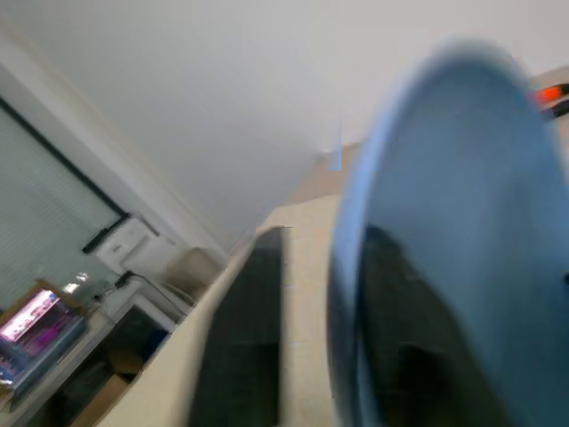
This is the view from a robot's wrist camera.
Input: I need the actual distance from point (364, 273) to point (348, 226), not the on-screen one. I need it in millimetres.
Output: 12 millimetres
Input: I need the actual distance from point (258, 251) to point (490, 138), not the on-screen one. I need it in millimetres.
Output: 129 millimetres
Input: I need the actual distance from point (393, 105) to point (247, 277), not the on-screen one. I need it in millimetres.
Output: 58 millimetres
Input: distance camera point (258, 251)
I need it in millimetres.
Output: 80 millimetres
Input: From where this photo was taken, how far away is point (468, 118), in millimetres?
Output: 141 millimetres
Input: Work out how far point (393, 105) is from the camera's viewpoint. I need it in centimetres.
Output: 9.2 centimetres
